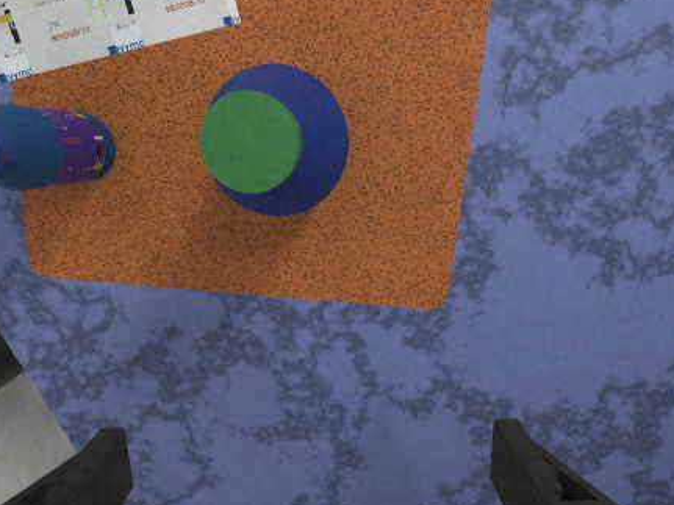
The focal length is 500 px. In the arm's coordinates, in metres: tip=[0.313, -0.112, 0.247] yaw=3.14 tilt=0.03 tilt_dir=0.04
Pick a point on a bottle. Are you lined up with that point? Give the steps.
Bottle: pixel (269, 139)
Where the gripper would land: (334, 275)
Offset right in the picture ≈ -0.011 m
Offset up in the picture ≈ 0.090 m
Picture right, in the arm's axes = (cos(yaw), sin(yaw)) = (cos(3.14), sin(3.14)) = (-1.000, 0.002)
Picture up, in the arm's axes = (-sin(yaw), cos(yaw)) = (-0.002, -1.000)
Move = offset right · picture right + offset up · picture up = -0.011 · (-1.000, 0.002) + 0.090 · (-0.002, -1.000) = (0.011, -0.090) m
Goal = tip + move = (0.313, -0.112) + (0.011, -0.090) = (0.324, -0.202) m
Length of the move = √(0.011² + (-0.090)²) = 0.091 m
Lined up (within 0.02 m)? 0.091 ≥ 0.02, so no
